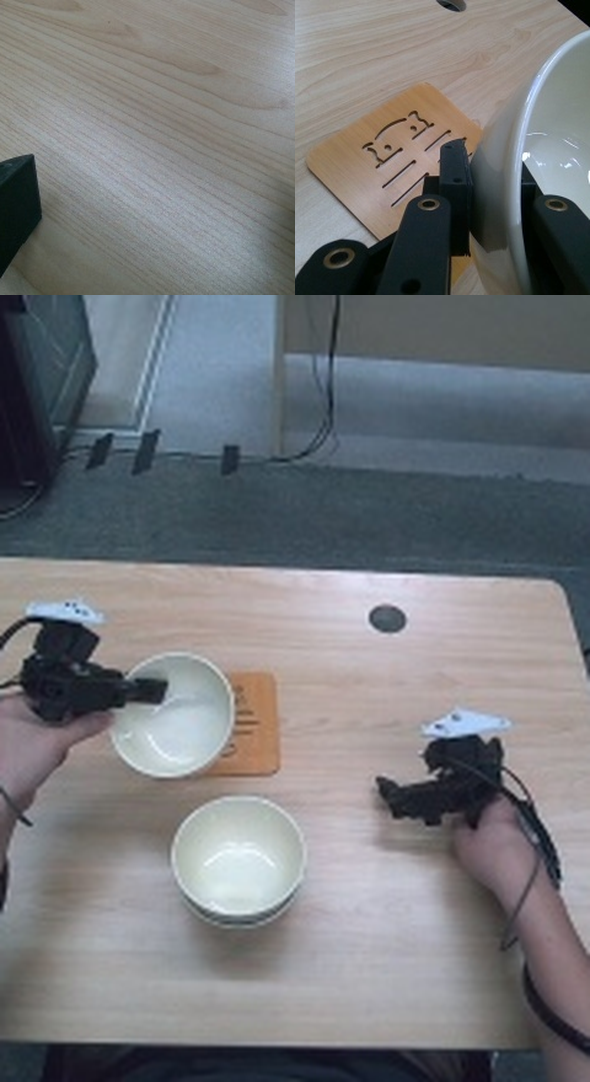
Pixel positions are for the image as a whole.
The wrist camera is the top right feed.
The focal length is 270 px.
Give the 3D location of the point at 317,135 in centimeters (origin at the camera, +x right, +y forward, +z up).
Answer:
(-9.6, 20.9, 0.9)

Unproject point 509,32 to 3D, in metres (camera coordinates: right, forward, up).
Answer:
(0.098, 0.383, 0.167)

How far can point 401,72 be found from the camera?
0.271 meters

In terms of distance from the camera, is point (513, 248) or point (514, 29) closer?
point (513, 248)

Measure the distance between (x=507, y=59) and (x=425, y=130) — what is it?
6.93 inches

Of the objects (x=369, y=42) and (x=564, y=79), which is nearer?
(x=564, y=79)

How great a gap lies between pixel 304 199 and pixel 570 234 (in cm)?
17.4

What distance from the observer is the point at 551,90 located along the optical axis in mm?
154

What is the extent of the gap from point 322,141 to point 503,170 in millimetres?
169

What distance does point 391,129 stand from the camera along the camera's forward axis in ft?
0.752

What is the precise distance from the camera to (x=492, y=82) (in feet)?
1.019

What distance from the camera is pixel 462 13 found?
0.367 meters

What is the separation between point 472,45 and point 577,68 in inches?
8.59

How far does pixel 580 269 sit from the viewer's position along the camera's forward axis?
0.162 ft

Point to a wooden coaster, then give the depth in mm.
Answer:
[395, 153], 218 mm

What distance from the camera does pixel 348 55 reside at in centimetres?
26.1

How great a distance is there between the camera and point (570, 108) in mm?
169
